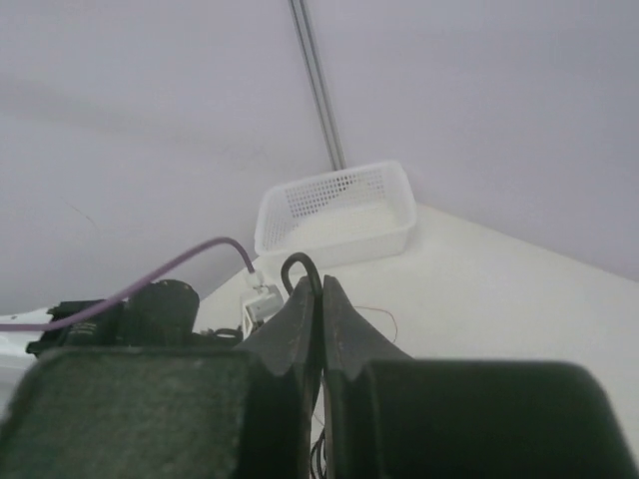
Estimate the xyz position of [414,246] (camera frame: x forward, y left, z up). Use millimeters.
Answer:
(886, -214, -5)

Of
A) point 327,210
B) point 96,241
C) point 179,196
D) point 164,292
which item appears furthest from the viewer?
point 327,210

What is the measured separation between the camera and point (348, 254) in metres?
0.830

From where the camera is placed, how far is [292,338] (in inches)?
3.46

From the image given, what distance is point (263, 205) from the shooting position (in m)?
0.971

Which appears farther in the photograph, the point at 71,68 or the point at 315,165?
the point at 315,165

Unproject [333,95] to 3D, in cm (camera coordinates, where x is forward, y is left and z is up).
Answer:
(97.8, -3.3, 37.6)

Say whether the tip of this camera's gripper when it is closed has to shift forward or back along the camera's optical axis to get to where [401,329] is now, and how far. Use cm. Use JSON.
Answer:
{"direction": "forward", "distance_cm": 57.9}

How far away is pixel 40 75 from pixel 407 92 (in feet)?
2.140

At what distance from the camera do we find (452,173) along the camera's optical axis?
2.766ft

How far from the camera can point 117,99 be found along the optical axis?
69.8 centimetres

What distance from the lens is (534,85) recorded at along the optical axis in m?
0.608

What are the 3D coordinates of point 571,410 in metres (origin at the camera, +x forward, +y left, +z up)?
(0.031, -0.020, -0.013)

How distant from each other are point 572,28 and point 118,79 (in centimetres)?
72.3

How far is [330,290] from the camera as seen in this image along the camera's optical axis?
4.98 inches

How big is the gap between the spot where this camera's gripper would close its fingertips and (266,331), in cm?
5.8

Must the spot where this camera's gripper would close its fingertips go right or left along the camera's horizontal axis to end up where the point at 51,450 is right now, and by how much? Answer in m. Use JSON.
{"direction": "left", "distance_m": 0.019}

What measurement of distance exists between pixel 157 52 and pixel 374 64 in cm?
42.9

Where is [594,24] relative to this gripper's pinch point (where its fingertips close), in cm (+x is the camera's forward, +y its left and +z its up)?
(35.8, -36.1, 30.7)

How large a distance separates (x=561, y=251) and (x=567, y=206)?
0.367ft

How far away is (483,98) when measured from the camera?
0.683m

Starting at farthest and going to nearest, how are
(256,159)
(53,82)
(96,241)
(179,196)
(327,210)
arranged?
1. (327,210)
2. (256,159)
3. (179,196)
4. (96,241)
5. (53,82)

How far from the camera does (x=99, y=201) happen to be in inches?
28.99

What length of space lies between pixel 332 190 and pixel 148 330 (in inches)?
27.58

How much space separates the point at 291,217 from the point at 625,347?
2.438 ft

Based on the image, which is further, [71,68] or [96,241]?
[96,241]

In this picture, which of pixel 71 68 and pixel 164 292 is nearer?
pixel 164 292
